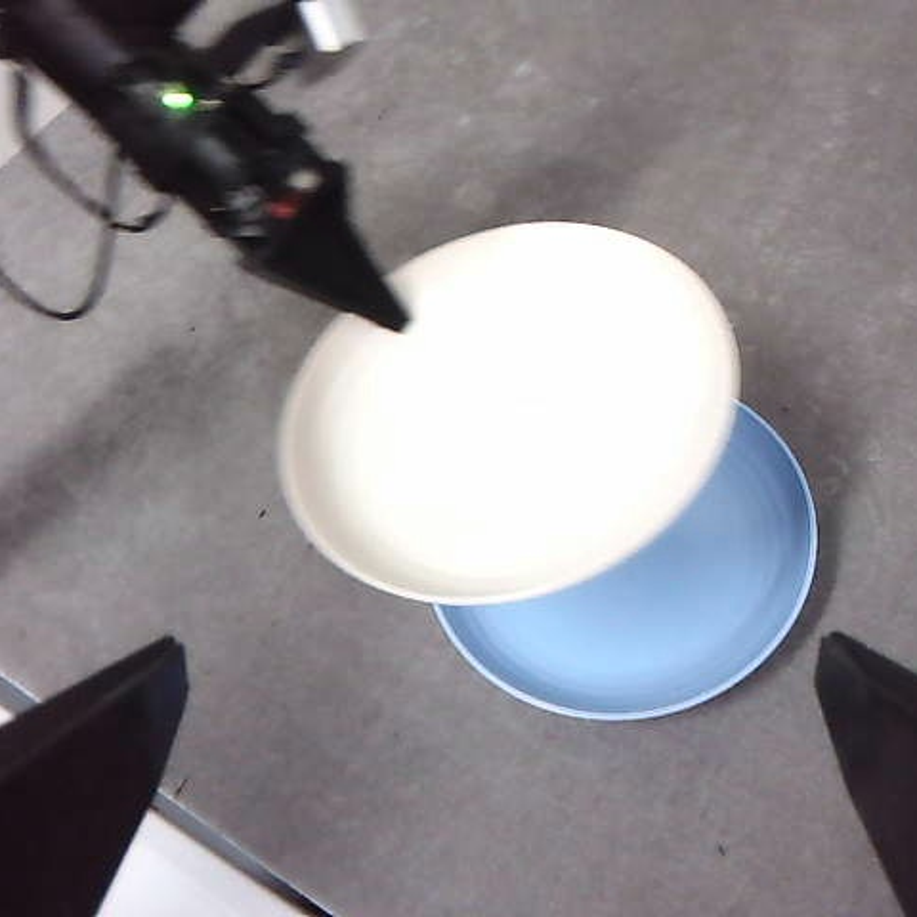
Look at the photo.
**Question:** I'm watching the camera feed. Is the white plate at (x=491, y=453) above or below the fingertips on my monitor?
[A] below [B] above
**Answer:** B

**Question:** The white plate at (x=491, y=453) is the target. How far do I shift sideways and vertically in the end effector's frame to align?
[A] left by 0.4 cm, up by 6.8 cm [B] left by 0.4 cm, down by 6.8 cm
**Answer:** B

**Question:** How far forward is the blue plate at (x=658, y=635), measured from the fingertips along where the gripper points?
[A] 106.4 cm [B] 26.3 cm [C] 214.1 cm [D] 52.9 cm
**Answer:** B

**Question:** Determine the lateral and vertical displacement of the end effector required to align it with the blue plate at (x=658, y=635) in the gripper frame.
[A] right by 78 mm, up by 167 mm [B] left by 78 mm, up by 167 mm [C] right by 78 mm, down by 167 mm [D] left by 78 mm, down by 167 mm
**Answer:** C

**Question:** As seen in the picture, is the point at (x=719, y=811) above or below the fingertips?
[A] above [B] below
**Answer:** B

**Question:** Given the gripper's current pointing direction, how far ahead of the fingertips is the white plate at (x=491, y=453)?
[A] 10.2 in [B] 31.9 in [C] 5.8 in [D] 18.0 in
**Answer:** A

